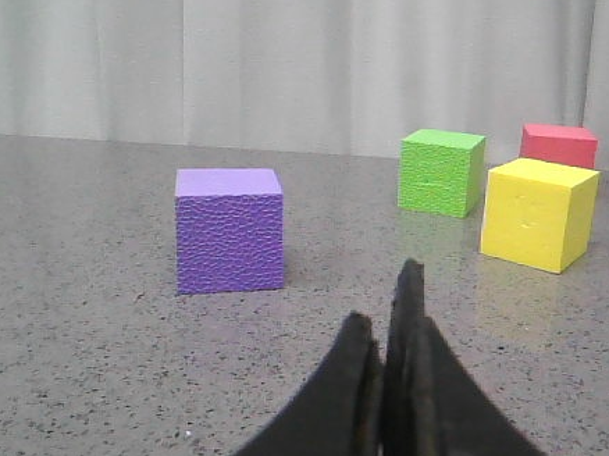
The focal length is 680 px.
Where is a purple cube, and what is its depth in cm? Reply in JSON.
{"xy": [230, 209], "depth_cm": 38.8}
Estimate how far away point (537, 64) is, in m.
0.741
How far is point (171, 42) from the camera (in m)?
0.732
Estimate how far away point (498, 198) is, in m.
0.473
